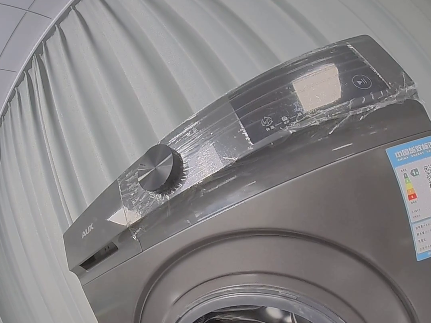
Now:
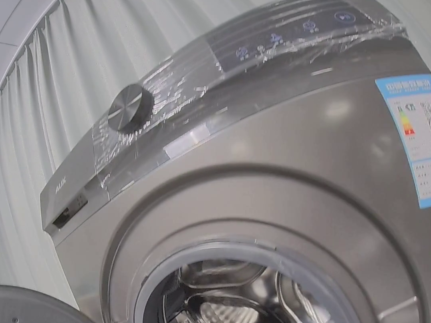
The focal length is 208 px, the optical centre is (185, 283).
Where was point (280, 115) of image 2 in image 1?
[300, 185]
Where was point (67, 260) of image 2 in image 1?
[96, 299]
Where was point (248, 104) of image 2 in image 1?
[271, 174]
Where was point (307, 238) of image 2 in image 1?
[321, 287]
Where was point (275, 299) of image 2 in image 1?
[288, 320]
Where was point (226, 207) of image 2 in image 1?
[252, 262]
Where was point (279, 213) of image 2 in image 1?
[298, 268]
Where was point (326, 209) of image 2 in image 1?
[337, 265]
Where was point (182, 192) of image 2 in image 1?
[212, 248]
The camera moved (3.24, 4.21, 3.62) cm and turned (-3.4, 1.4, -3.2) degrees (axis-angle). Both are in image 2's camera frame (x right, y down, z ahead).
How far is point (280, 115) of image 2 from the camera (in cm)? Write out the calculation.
Same point in image 1: (300, 185)
Lens distortion: too large to triangulate
Depth ≈ 13.6 cm
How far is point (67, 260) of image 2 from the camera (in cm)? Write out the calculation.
Same point in image 1: (96, 299)
Lens distortion: too large to triangulate
Depth ≈ 36.6 cm
